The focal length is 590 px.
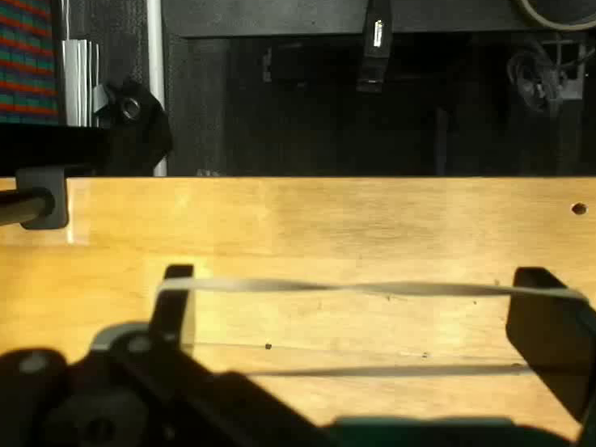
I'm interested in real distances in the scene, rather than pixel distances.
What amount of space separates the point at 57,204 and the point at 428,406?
351 mm

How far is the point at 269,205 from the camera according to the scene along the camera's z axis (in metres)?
0.484

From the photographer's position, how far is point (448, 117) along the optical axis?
1.269m

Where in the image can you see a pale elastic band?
(255, 284)

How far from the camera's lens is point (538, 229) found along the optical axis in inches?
18.28

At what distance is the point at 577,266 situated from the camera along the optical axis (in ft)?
1.528

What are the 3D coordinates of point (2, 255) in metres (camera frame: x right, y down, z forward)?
(-0.270, 0.030, 0.520)

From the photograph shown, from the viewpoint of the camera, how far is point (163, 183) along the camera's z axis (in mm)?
492

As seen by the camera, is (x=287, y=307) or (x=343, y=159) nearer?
(x=287, y=307)

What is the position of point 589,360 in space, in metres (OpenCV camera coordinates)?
(0.060, 0.028, 0.132)

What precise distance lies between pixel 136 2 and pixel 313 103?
45.4 centimetres

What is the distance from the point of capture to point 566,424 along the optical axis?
48.4 centimetres

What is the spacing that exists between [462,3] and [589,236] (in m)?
0.314

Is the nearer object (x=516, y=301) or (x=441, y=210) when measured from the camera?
(x=516, y=301)

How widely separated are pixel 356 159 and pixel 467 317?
2.807 ft

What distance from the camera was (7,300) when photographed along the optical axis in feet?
1.728

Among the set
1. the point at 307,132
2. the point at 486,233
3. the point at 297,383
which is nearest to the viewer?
the point at 486,233

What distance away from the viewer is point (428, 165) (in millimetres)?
1294
